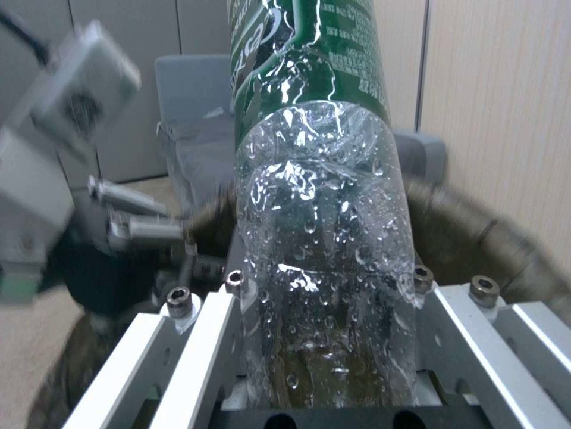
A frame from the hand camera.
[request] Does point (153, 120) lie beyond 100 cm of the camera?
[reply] Yes.
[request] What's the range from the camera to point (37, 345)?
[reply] 63.0 cm.
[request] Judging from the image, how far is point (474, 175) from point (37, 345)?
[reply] 120.4 cm.
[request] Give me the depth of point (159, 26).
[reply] 157.0 cm.
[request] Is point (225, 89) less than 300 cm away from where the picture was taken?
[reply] Yes.
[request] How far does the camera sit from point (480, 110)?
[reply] 85.4 cm.
